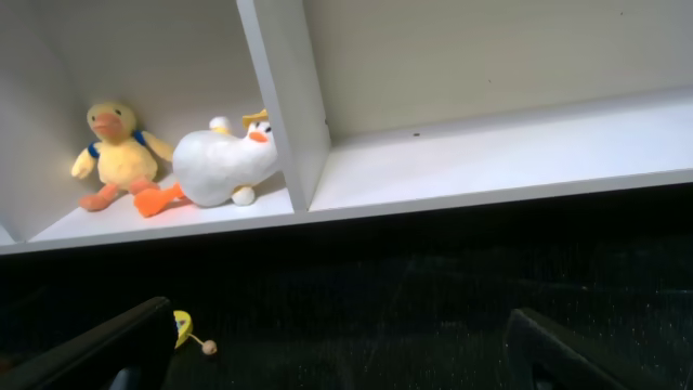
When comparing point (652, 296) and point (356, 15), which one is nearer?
point (652, 296)

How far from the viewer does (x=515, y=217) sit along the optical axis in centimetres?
39.9

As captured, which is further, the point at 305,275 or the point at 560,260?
the point at 305,275

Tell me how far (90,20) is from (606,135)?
0.595 m

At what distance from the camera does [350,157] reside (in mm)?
420

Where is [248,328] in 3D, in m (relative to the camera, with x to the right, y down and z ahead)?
(-0.090, 0.122, 0.331)

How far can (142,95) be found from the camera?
1.527ft

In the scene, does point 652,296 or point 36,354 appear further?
point 36,354

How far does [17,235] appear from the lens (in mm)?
375

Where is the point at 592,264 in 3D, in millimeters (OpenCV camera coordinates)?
(225, 60, 318)

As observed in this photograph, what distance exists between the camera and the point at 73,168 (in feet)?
1.441

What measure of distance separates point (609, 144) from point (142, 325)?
0.397 meters

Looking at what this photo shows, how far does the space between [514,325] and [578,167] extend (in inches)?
10.51

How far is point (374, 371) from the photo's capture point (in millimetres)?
269

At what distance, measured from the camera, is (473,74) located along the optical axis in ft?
1.475

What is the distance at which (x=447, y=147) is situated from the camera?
0.395 meters

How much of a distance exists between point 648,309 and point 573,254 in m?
0.074

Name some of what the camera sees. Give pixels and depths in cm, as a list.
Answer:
- white goose plush (222, 163): 33.7 cm
- yellow duck plush (114, 154): 42.2 cm
